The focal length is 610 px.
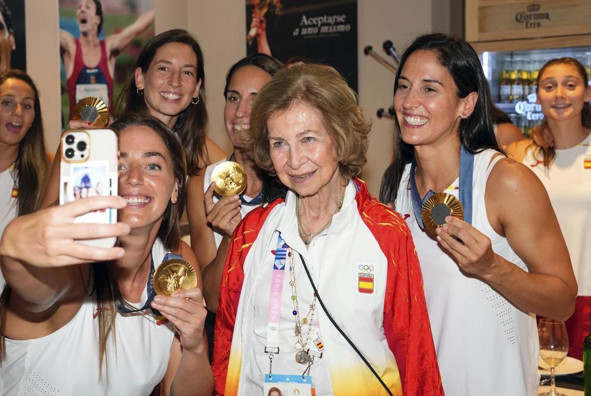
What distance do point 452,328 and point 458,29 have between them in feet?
16.9

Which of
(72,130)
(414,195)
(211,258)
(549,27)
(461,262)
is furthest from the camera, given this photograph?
(549,27)

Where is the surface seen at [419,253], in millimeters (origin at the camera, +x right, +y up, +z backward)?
(503, -228, -2503)

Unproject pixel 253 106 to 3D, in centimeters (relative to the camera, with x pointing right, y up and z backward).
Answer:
(-16, 36, -239)

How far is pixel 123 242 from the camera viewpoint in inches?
95.0

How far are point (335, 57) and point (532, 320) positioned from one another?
557 centimetres

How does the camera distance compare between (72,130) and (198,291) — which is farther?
(198,291)

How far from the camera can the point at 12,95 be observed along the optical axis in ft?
14.9

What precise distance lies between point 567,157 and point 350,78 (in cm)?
336

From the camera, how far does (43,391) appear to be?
216 cm

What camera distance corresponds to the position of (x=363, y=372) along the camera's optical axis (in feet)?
6.99

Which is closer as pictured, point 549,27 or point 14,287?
point 14,287

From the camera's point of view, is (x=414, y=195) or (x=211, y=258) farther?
(x=211, y=258)

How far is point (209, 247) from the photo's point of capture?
3123 mm

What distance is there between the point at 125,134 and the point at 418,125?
1.18 m

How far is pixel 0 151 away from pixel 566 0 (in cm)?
480

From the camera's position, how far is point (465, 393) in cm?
236

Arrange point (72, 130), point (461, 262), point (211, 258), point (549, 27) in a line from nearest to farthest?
point (72, 130) < point (461, 262) < point (211, 258) < point (549, 27)

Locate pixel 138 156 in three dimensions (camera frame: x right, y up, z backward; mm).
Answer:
(-625, 165, -2436)

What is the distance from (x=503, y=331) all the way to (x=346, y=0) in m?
5.97

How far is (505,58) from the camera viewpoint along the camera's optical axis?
5.96 metres

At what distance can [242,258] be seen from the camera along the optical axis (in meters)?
2.36

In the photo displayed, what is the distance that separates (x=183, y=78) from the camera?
3327 millimetres
